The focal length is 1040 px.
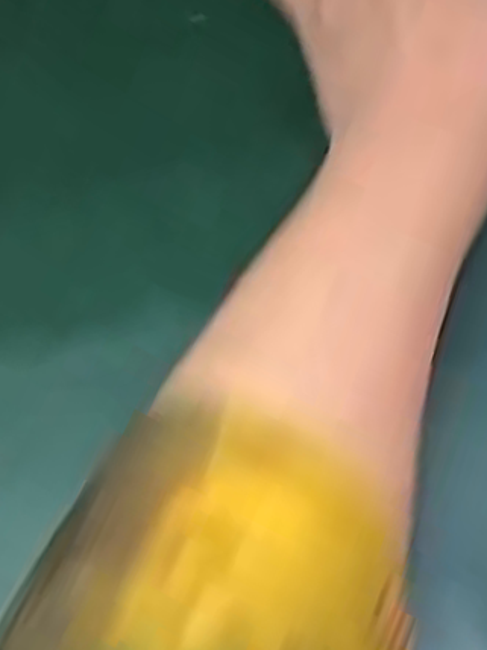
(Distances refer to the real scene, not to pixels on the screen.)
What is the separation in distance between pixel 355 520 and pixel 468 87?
5.34 inches

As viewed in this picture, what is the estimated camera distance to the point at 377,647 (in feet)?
0.807

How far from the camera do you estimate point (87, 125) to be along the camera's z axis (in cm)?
35.0

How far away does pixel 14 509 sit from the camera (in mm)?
306

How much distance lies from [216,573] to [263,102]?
175mm

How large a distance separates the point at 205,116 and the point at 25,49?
71 mm

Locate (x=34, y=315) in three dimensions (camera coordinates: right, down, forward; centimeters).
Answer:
(-6.4, -0.4, 32.5)

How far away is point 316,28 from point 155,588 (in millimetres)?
196

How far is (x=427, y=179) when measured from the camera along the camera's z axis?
30.9cm

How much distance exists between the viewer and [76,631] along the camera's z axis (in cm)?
21.8

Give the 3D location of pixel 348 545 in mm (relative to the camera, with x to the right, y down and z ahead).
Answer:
(24, 49, 246)

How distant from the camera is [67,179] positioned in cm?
34.4

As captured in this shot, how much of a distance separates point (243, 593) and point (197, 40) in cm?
20.4

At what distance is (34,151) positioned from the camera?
13.68 inches

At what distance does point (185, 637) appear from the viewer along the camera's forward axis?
0.211m

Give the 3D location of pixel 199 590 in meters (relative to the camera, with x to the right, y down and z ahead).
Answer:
(-0.009, 0.052, 0.218)

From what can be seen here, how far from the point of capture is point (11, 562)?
0.304m
